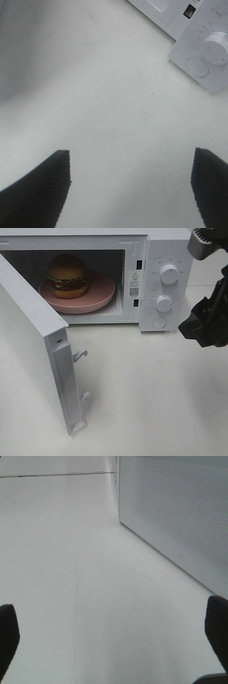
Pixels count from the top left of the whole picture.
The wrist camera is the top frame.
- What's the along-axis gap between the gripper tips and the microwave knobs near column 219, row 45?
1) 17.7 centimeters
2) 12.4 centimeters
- 1)
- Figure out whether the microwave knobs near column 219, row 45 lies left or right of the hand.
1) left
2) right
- 2)
